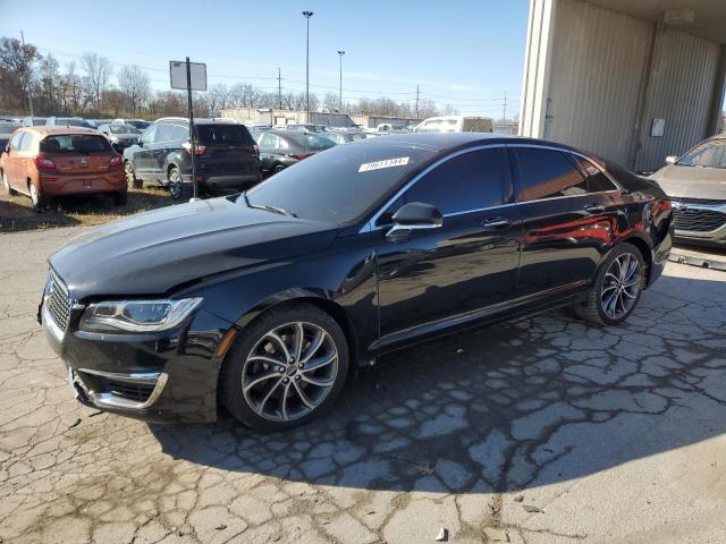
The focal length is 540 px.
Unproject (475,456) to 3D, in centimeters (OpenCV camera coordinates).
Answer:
(60, 98, 288)

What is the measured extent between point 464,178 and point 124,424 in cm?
267

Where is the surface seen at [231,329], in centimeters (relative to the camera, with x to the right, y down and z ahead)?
(-66, 29, 274)

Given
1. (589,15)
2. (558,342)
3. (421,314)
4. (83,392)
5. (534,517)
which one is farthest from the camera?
(589,15)

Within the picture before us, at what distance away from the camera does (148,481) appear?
269cm

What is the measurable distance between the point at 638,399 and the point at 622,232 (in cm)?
170

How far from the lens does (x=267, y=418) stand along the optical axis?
2994 millimetres

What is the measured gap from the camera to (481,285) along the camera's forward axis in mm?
3750

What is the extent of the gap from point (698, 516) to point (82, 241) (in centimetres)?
364

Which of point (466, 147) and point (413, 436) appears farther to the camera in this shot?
point (466, 147)

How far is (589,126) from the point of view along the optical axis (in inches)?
482

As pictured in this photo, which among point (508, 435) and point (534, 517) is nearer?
point (534, 517)

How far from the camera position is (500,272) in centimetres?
385

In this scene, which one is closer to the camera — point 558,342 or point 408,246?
point 408,246

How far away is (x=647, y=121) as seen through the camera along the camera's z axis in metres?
14.0

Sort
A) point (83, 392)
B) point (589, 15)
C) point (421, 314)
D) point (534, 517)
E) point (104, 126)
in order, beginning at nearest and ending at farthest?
point (534, 517) < point (83, 392) < point (421, 314) < point (589, 15) < point (104, 126)

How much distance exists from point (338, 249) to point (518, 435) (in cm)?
147

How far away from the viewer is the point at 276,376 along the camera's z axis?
300 cm

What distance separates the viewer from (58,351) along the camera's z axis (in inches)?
114

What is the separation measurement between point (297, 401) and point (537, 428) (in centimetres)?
139

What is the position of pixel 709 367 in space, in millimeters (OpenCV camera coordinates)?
(2529, 699, 3969)

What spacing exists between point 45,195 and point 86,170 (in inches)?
34.5

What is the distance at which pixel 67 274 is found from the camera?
296 cm
